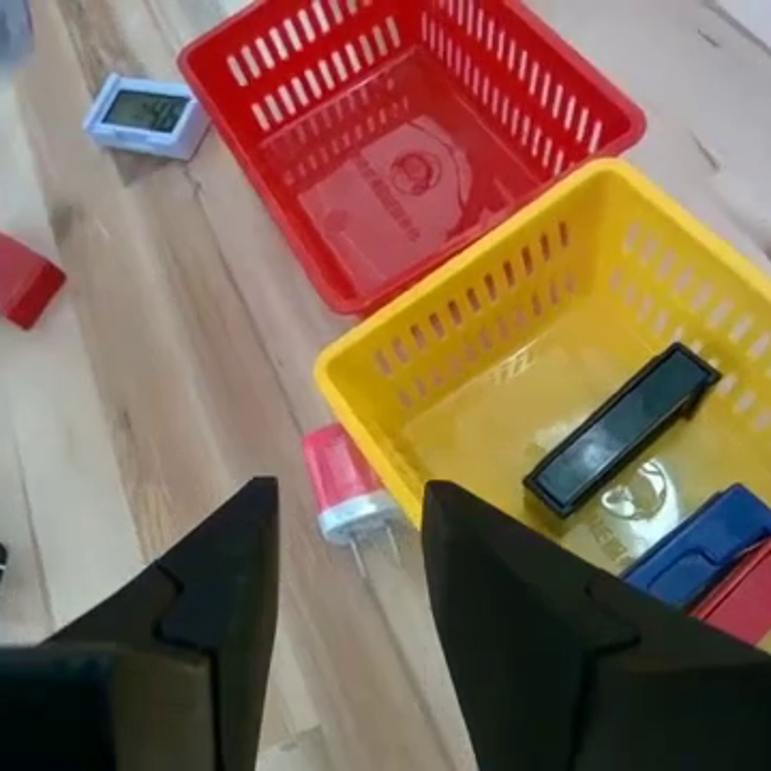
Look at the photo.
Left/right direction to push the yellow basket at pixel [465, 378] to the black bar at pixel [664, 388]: right.
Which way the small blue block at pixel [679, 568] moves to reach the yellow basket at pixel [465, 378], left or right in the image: left.
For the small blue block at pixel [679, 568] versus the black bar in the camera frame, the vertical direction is down.
